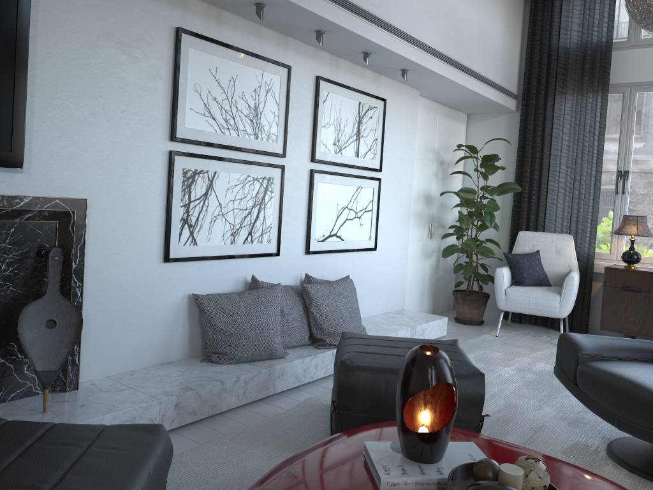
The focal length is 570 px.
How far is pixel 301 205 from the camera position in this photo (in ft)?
11.2

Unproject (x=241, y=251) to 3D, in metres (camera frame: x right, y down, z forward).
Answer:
(-0.45, 0.15, 3.02)

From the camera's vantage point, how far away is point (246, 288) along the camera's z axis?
3.09 meters

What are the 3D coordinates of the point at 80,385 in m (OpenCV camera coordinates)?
(-1.01, 0.67, 2.32)

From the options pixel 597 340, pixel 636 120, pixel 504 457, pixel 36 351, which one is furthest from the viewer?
pixel 636 120

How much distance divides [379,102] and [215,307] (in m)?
1.97

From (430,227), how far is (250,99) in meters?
2.48

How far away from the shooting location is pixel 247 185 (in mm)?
3015

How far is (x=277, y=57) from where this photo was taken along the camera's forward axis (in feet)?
10.3

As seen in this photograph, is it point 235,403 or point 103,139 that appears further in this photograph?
point 235,403

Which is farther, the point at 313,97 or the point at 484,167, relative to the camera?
the point at 484,167

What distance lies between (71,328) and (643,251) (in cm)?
427

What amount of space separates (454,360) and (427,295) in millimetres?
2859

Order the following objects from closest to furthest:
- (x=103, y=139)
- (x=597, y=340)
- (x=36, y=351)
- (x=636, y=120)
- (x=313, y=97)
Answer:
(x=36, y=351)
(x=103, y=139)
(x=597, y=340)
(x=313, y=97)
(x=636, y=120)

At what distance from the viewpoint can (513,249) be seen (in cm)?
484

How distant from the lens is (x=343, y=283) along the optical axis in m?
3.43

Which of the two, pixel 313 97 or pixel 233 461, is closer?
pixel 233 461

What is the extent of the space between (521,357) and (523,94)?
7.93 feet

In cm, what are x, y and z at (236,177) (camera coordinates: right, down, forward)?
(-47, -24, 295)

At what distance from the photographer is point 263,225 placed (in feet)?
10.3

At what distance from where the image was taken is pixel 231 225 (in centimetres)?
294

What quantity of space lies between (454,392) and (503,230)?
4.06 meters

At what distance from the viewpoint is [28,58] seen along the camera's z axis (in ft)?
6.48
